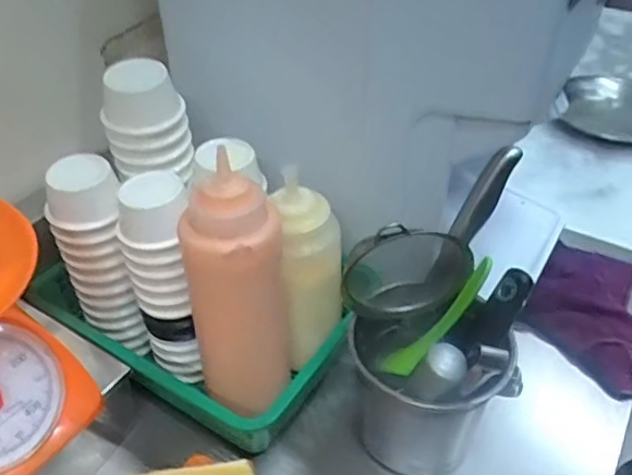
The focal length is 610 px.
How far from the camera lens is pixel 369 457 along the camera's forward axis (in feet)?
1.829

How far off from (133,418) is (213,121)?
1.031 feet

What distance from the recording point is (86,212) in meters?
0.528

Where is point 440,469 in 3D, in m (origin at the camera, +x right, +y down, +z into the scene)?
(0.110, 0.205, 0.540)

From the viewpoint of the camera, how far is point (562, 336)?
0.640m

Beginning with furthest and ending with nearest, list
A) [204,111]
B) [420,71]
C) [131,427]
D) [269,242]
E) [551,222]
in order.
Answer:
1. [551,222]
2. [204,111]
3. [131,427]
4. [269,242]
5. [420,71]

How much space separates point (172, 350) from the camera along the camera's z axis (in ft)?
1.947

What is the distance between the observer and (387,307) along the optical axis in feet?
1.741

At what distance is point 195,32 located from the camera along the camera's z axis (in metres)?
0.558

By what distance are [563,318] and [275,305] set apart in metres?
0.327

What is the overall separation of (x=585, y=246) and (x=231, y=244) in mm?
539

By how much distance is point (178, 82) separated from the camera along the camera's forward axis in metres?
0.641

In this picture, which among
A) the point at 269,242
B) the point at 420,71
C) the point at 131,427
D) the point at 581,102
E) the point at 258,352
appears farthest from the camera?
the point at 581,102

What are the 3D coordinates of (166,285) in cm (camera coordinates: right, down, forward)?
(-13.1, 4.3, 53.5)

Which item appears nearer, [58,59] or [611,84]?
[58,59]

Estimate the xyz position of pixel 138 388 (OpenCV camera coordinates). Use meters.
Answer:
(-0.174, 0.148, 0.600)

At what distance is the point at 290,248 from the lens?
1.699 ft

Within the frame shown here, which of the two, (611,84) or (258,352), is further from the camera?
(611,84)

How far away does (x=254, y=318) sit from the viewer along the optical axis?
0.502 meters

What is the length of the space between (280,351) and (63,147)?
0.330 metres

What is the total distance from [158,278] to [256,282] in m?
0.106

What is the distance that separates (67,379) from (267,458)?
0.194 metres

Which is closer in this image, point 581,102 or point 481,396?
point 481,396
